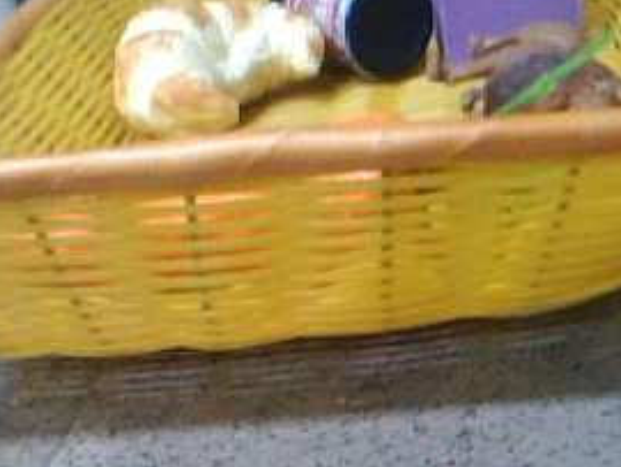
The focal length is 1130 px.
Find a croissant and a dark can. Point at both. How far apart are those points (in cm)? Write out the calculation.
Croissant: pixel (194, 60), depth ~ 47.6 cm
Dark can: pixel (378, 21), depth ~ 50.3 cm
Offset across the image ~ 8.3 cm
Depth offset = 50.3 - 47.6 = 2.7 cm
Total distance = sqrt(offset across the image**2 + depth offset**2) = sqrt(8.3**2 + 2.7**2) = 8.7 cm
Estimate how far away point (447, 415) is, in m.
0.288
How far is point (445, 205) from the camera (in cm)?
25.1
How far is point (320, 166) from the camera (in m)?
0.246
